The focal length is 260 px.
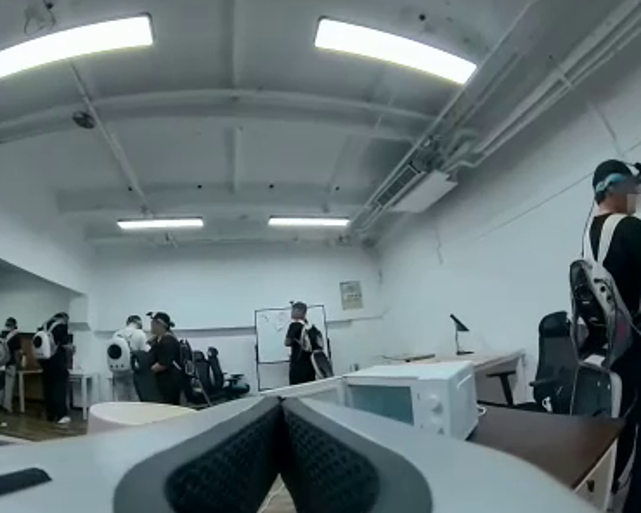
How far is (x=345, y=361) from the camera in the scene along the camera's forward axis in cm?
474.6

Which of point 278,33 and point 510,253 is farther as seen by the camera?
point 510,253

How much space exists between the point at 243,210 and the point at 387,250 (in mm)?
2923

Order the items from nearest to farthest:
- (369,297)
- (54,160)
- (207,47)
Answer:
(207,47), (54,160), (369,297)

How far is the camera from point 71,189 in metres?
2.867

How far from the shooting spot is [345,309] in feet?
16.669

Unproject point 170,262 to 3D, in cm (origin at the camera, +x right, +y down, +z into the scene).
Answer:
(-277.5, 8.6, 439.7)

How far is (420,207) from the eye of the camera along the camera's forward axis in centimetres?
387.6

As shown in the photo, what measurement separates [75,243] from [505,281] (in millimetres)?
6347

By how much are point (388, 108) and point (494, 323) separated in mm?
2763

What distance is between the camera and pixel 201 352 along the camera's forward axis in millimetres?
3854

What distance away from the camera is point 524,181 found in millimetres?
2538

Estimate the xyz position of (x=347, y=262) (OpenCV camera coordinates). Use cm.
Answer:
(55.6, 12.2, 542.7)

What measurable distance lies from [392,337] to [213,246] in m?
3.863

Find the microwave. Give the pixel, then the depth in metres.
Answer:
(421, 396), 0.738 metres

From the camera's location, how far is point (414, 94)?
8.743ft

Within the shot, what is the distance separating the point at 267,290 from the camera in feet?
15.659

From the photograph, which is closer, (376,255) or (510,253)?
(510,253)
